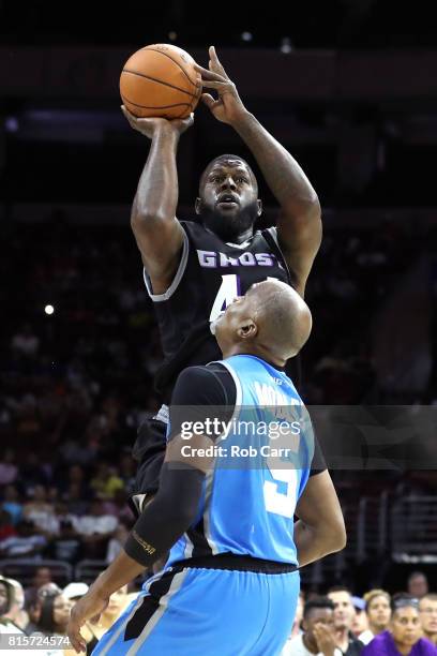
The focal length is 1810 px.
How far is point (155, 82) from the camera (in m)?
6.833
